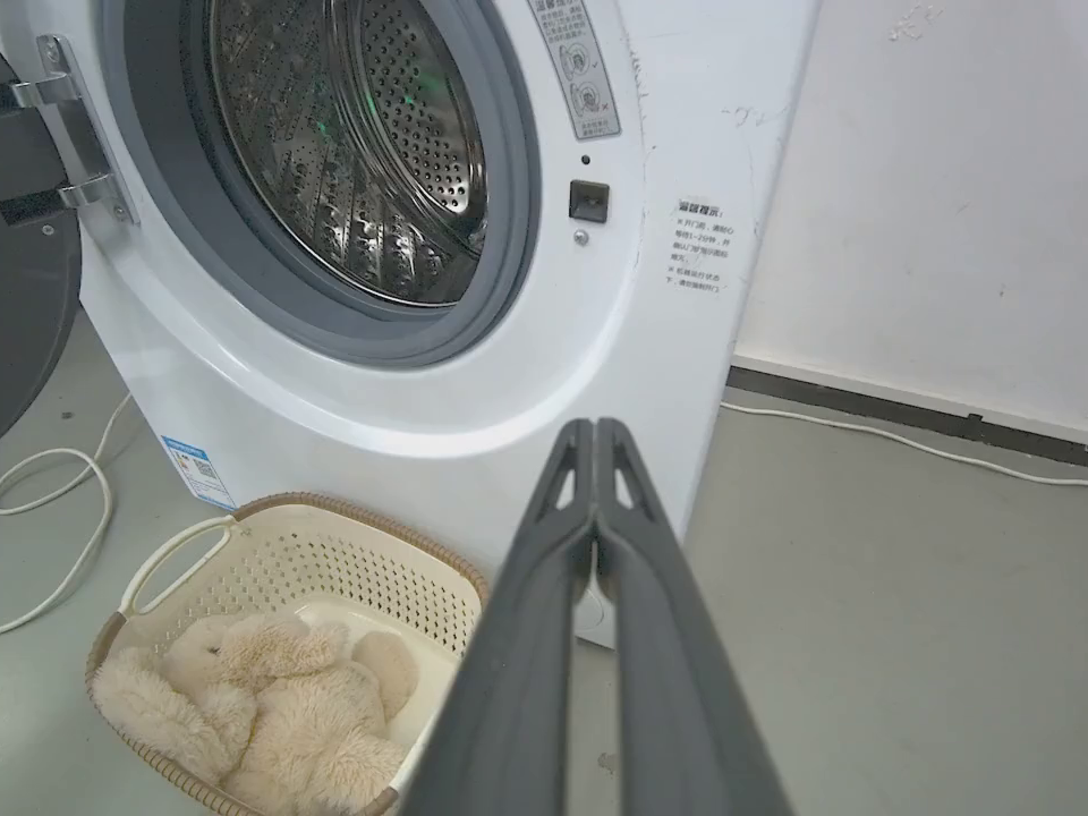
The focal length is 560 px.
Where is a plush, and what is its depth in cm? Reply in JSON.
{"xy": [253, 704], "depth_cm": 42.2}
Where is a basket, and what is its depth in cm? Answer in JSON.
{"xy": [314, 559], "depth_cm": 60.5}
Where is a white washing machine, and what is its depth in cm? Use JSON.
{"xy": [389, 207], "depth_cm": 47.2}
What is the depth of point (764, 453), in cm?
85.0
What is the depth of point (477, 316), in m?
0.394
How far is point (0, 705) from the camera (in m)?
0.534
